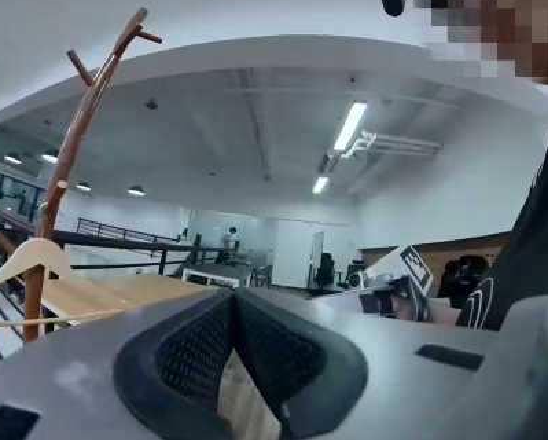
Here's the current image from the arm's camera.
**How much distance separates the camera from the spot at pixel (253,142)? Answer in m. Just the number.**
4.26

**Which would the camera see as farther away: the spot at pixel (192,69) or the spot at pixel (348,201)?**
spot at pixel (348,201)

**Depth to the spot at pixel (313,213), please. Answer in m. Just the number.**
6.26

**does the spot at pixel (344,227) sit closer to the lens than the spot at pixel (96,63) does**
no

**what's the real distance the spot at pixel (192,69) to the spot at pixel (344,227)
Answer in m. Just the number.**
6.01

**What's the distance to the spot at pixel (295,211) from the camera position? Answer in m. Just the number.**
6.21

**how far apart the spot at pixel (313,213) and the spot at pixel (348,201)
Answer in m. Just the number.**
1.15

